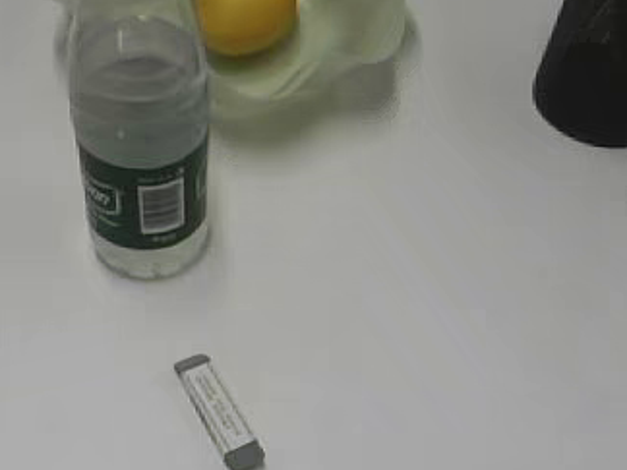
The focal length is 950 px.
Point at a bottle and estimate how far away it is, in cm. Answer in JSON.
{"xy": [136, 49], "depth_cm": 37.1}
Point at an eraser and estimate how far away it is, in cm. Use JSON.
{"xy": [223, 420], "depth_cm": 41.2}
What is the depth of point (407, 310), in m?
0.459
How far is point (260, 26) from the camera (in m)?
0.522
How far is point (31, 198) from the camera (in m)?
0.491
